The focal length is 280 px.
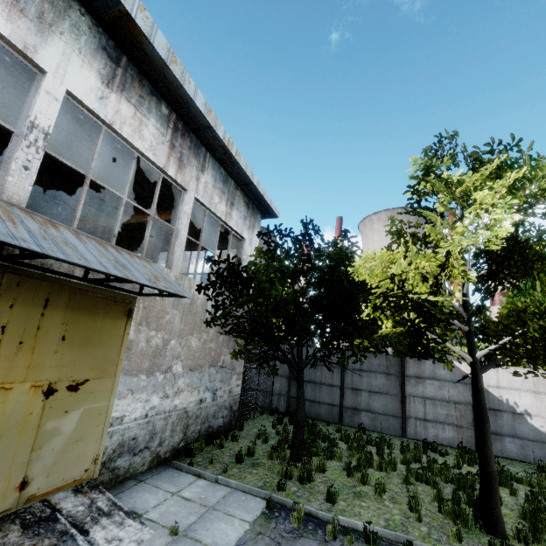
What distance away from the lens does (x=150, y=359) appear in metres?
7.45

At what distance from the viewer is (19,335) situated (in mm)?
4750

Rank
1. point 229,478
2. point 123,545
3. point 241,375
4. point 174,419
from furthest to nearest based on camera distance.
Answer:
point 241,375
point 174,419
point 229,478
point 123,545

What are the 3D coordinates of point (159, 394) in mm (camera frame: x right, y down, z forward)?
(-3160, 3372, 7729)

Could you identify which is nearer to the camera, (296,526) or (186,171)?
(296,526)

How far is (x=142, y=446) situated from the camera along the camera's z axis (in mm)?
7166

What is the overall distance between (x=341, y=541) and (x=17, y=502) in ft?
19.4

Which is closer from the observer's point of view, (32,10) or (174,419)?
(32,10)

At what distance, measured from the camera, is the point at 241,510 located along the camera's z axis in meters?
6.09

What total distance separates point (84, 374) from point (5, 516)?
7.56 ft

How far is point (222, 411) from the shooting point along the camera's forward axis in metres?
10.7

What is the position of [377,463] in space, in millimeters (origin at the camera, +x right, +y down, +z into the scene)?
(3385, 6184, 9060)

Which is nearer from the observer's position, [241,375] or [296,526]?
[296,526]

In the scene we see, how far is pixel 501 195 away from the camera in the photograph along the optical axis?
700cm

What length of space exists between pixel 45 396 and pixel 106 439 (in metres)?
1.92

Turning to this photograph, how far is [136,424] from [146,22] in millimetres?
9596

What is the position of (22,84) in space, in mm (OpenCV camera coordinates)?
(-7264, -5453, 8100)

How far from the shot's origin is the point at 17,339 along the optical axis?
4.73 meters

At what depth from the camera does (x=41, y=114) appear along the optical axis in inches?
201

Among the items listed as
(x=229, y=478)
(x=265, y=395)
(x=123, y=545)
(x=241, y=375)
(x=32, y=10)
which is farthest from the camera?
(x=265, y=395)

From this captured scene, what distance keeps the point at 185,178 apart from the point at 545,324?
10.0 meters

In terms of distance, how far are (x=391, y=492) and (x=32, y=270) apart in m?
10.1

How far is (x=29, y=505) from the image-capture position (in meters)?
4.86
